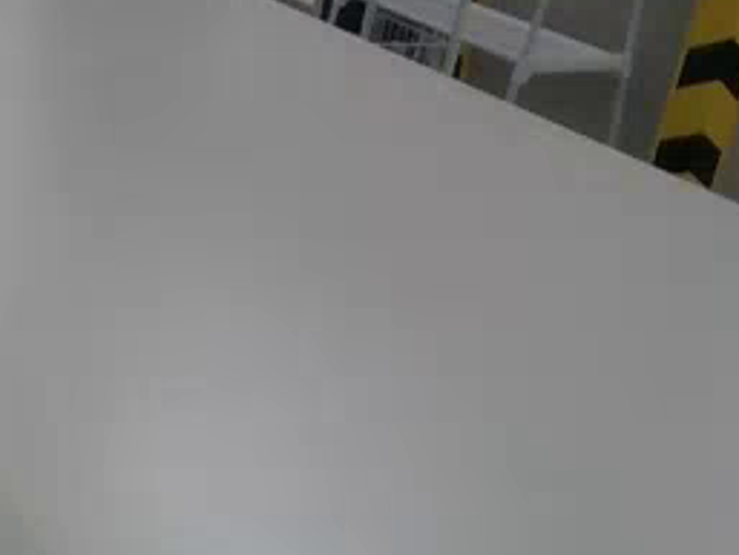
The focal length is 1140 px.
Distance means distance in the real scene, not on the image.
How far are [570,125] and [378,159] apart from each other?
2.111 metres

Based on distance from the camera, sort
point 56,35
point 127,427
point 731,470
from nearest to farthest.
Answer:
1. point 127,427
2. point 731,470
3. point 56,35

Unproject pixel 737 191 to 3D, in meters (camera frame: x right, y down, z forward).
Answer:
(0.742, -0.186, 2.472)

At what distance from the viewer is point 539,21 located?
207.5cm

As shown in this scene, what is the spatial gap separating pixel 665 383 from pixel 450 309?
5.6 cm

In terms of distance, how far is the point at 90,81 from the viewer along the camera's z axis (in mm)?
435

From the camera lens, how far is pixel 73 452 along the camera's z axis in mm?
223

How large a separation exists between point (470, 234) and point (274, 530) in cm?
16.7

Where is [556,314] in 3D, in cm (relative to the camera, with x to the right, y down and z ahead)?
(4.9, 0.9, 32.5)

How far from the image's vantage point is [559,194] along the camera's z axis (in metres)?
0.412

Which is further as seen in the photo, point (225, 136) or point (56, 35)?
point (56, 35)

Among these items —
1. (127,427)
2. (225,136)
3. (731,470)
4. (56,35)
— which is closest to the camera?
(127,427)

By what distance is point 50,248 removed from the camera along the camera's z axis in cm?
29.8

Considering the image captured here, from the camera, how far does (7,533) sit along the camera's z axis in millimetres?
198

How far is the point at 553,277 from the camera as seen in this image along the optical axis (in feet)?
1.137

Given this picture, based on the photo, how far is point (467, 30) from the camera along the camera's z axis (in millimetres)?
2257

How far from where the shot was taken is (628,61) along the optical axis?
229.7 centimetres

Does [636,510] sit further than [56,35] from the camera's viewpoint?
No

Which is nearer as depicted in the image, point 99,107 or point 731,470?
point 731,470

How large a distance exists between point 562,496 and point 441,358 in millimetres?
52

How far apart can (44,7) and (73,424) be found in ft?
1.147

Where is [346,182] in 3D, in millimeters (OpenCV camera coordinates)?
(-8, -32, 387)

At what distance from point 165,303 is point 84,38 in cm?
24.6
